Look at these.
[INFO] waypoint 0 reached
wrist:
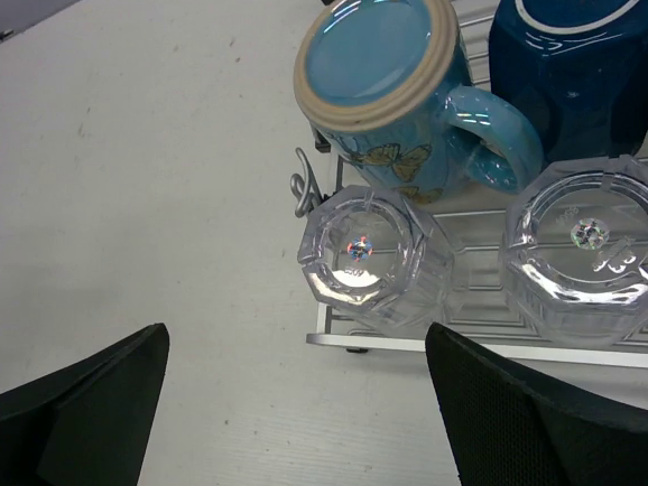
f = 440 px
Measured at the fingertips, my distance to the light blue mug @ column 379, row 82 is 11.7 centimeters.
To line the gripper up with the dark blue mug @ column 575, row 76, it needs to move 11.3 centimeters right.
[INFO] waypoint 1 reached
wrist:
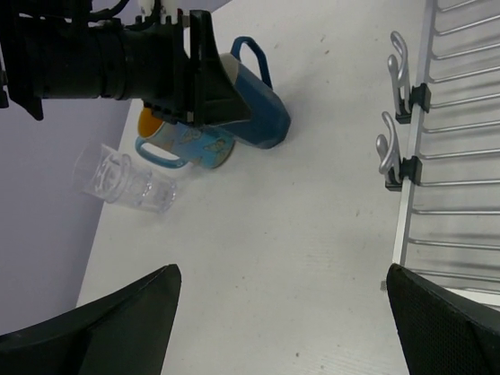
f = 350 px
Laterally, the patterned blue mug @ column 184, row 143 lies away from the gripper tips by 13.6 centimeters left.
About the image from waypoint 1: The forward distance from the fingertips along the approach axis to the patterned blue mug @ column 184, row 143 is 30.7 centimeters.
